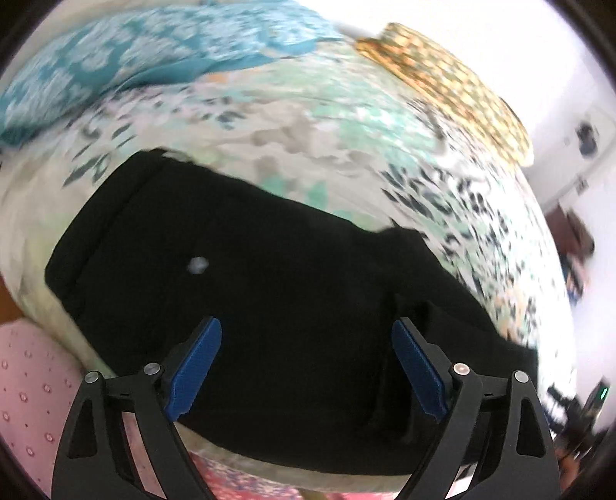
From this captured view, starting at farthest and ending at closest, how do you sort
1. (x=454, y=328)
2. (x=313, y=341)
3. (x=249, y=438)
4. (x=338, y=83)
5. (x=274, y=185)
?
1. (x=338, y=83)
2. (x=274, y=185)
3. (x=454, y=328)
4. (x=313, y=341)
5. (x=249, y=438)

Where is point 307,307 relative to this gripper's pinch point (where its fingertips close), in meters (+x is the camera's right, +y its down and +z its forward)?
(0.002, 0.006, 0.053)

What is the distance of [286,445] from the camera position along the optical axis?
13.0 centimetres

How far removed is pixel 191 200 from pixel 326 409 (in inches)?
7.28

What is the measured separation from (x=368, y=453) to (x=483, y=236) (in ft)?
1.49

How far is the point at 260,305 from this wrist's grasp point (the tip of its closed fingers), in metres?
0.05

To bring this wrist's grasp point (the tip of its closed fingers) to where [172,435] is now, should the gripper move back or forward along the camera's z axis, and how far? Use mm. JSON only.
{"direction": "back", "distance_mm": 90}

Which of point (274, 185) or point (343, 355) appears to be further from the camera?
point (274, 185)

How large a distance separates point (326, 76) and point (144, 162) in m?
0.56

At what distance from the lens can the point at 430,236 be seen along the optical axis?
315 millimetres

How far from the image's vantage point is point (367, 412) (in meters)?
0.16

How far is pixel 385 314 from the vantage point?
0.663 ft

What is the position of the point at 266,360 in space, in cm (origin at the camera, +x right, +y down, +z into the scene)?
(-2.7, 7.5, 15.6)

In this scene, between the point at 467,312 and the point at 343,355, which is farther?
the point at 467,312

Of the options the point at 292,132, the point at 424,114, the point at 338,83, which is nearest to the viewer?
the point at 292,132

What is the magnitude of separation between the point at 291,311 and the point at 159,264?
0.10 m

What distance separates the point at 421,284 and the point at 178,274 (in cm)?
21.8

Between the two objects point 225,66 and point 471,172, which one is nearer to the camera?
point 225,66

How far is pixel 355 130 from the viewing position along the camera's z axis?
39.1 cm

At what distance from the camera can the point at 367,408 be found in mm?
159

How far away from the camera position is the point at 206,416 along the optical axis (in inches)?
4.88

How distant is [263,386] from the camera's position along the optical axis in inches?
5.77

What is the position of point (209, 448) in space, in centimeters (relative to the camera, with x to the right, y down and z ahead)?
(-7.1, 14.5, 12.2)

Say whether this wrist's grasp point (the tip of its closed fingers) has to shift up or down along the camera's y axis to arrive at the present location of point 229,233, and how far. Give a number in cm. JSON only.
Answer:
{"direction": "up", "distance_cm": 5.0}

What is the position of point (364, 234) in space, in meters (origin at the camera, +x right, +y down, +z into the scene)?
(0.060, -0.020, 0.231)

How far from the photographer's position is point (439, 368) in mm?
68

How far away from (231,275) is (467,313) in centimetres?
25.1
